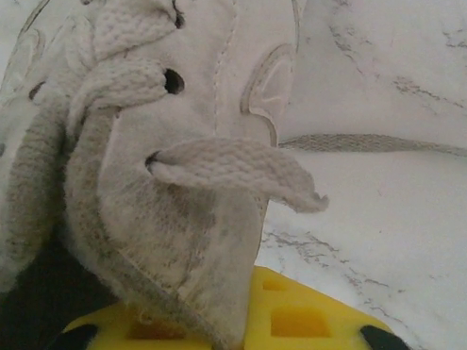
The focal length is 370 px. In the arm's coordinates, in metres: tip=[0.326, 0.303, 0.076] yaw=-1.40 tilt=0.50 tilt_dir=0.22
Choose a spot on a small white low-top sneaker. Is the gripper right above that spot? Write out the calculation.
Small white low-top sneaker: at (200, 39)
Spot straight below the gripper: (230, 288)
Offset right in the image ≈ -0.006 m
Offset up in the image ≈ 0.056 m
Image right, in the arm's axes = (cos(yaw), sin(yaw)) = (cos(-1.40), sin(-1.40)) = (0.170, -0.985)
Image up, in the arm's axes = (-sin(yaw), cos(yaw)) = (0.985, 0.170)
Move = offset right × image right + offset up × image up = -0.006 × (0.170, -0.985) + 0.056 × (0.985, 0.170) = (0.054, 0.015) m
Target = tip + move = (0.326, 0.303) + (0.054, 0.015) = (0.380, 0.318) m
Distance to move = √(0.054² + 0.015²) = 0.056 m
Lined up (within 0.02 m)? 0.056 ≥ 0.02, so no
